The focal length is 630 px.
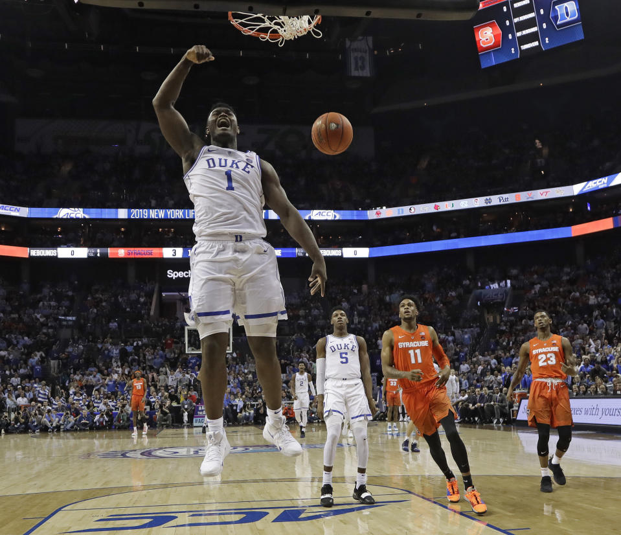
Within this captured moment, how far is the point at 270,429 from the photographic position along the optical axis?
3949mm

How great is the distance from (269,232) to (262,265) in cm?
3135

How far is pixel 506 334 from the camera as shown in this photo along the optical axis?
1076 inches

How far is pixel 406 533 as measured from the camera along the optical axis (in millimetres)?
5035

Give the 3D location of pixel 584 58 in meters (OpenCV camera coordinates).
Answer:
(13.89, -10.59, 32.03)

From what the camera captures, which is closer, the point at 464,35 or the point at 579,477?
the point at 579,477

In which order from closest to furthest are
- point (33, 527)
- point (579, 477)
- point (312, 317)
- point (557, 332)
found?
1. point (33, 527)
2. point (579, 477)
3. point (557, 332)
4. point (312, 317)

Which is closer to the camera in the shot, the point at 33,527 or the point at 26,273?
the point at 33,527

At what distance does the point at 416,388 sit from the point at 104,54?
29438 mm

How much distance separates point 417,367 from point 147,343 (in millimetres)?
22779

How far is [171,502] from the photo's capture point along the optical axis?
6738 millimetres

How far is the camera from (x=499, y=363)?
2302 centimetres

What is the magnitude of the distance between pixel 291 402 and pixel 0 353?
11.7 m

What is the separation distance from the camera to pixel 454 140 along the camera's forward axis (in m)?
36.5

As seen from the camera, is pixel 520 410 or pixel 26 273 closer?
pixel 520 410

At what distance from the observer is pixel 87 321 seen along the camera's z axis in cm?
2962

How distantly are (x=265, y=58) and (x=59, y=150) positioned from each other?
12.1 m

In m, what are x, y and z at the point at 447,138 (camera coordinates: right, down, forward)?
(7.98, -7.50, 36.88)

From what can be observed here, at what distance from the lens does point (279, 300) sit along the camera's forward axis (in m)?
3.72

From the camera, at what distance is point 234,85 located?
35.0m

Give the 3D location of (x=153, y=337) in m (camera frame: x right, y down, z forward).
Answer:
(-7.14, 3.20, 28.80)

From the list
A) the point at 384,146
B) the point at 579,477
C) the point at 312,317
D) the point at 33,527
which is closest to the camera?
the point at 33,527

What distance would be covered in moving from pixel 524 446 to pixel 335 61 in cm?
2576
